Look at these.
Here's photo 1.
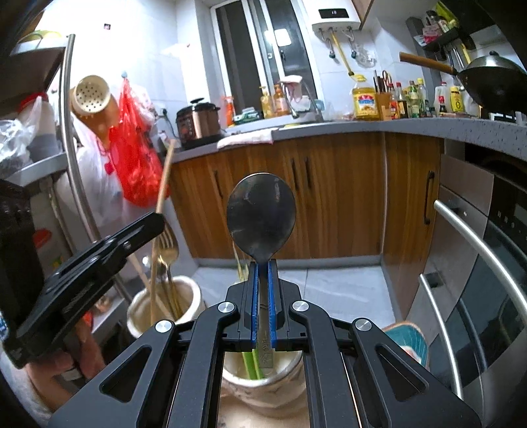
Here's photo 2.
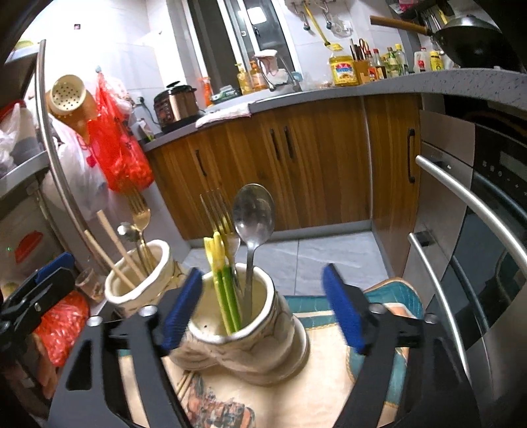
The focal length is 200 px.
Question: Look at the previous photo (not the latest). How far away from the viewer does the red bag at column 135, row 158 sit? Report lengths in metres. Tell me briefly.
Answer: The camera is 0.770 m from the red bag at column 135, row 158.

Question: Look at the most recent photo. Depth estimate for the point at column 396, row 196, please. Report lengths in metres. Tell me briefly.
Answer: The point at column 396, row 196 sits about 0.595 m away.

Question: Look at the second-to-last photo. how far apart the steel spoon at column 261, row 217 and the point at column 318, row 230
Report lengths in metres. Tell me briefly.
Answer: Looks like 0.951 m.

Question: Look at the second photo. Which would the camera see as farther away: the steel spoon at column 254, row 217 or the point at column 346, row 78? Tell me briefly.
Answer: That's the point at column 346, row 78.

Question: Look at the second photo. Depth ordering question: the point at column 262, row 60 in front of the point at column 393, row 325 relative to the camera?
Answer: no

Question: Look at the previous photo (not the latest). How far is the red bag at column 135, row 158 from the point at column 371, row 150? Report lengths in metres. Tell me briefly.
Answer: Best guess: 1.080 m.

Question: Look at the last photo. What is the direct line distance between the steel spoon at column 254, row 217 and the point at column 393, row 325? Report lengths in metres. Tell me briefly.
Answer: It comes to 0.127 m.

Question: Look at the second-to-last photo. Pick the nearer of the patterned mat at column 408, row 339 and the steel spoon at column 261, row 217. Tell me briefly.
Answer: The steel spoon is nearer.

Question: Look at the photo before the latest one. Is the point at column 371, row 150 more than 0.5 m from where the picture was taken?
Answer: yes

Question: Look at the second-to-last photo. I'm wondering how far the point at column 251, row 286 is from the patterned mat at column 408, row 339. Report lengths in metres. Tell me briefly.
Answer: About 0.290 m apart.

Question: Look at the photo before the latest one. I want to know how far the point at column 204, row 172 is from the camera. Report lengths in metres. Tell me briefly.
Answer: Maybe 1.041 m.

